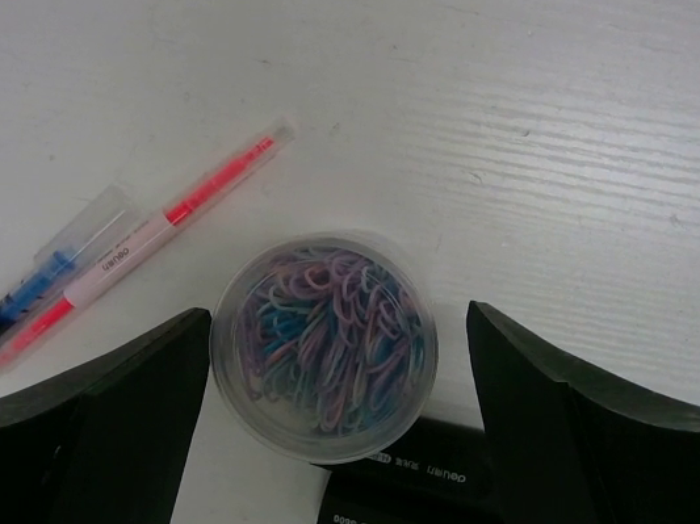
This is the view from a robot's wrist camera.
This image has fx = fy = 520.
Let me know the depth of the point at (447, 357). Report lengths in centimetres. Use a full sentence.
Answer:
Looking through the camera, the point at (447, 357) is about 18.0 cm away.
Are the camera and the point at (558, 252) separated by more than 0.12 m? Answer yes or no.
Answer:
yes
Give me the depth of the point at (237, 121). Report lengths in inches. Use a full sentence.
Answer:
The estimated depth of the point at (237, 121) from the camera is 7.2 in.
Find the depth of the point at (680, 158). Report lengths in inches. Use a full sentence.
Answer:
The distance from the camera to the point at (680, 158) is 6.6 in.
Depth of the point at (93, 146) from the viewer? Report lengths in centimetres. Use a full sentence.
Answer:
The z-distance from the camera to the point at (93, 146) is 19.0 cm.
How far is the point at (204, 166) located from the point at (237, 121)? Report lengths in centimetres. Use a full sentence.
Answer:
distance from the point at (204, 166) to the point at (237, 121) is roughly 2.0 cm
